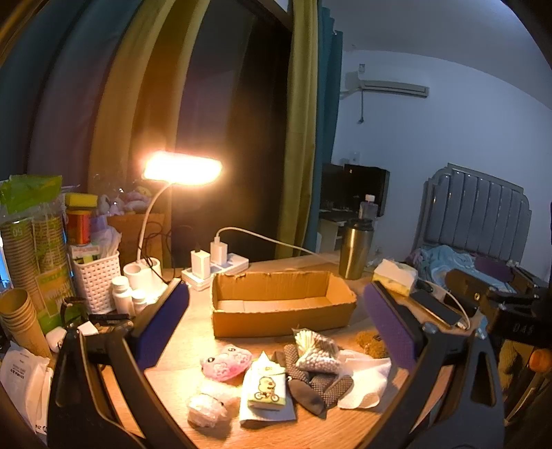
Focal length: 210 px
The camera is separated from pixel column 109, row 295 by 0.293 m.
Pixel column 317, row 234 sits 1.361 m from the camera.
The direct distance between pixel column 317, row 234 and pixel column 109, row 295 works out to 1.224 m.
